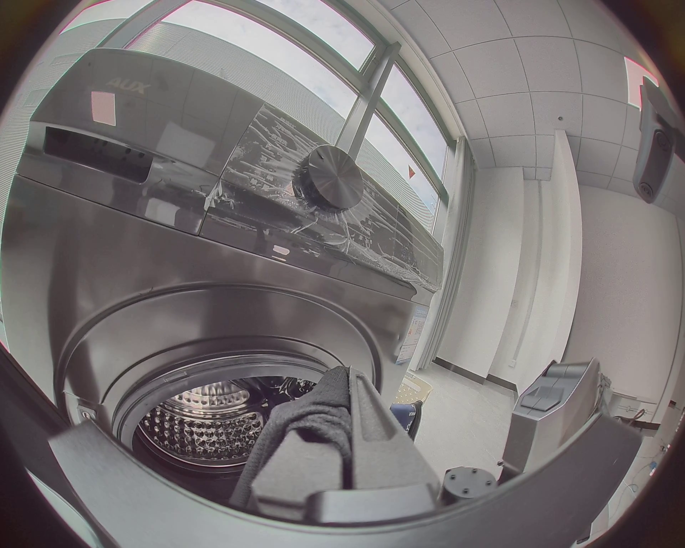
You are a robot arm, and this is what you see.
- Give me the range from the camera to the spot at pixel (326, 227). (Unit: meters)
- It's roughly 0.154 meters from the lens.
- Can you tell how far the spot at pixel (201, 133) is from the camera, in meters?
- The camera is 0.082 meters from the spot at pixel (201, 133).
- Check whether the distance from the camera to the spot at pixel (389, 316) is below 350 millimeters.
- yes
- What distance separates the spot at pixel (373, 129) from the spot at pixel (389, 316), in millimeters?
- I'd say 1344 millimeters.
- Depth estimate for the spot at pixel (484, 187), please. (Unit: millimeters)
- About 2057 millimeters from the camera.
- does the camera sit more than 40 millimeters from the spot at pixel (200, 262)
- yes
